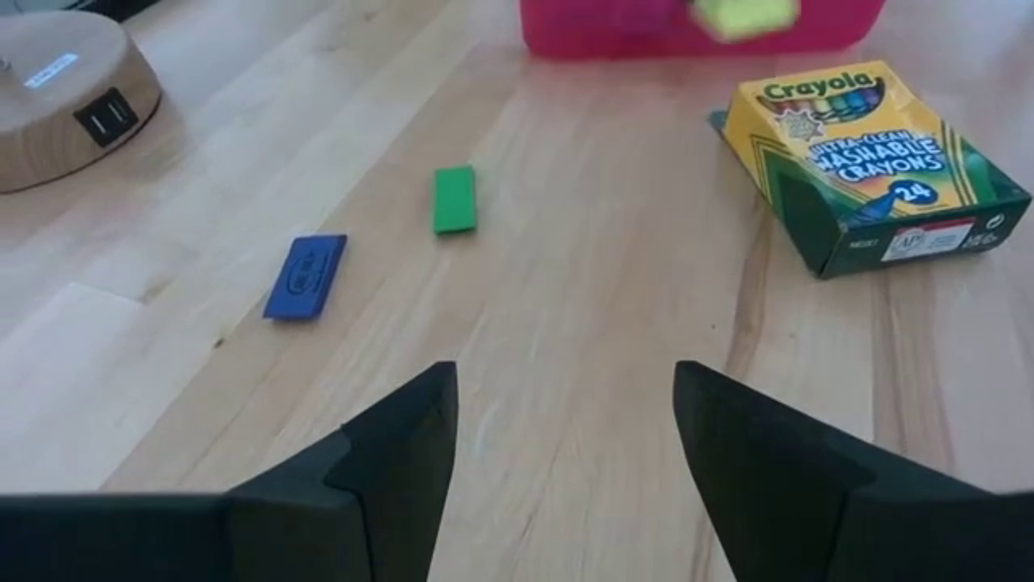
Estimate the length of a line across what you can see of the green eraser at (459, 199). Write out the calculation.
True span ~ 1.9 cm
Edges: (433, 199), (474, 199)
Span in pixels = 474 - 433 = 41 px
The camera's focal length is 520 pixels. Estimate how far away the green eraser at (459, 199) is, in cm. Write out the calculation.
Depth = focal length * true span / span in pixels = 520 * 1.9 / 41 = 24.1 cm
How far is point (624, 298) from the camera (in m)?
0.206
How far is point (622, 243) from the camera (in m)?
0.224
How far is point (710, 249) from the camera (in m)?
0.219
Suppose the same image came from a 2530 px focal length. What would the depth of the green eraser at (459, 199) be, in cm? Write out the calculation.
Depth = focal length * true span / span in pixels = 2530 * 1.9 / 41 = 117.2 cm
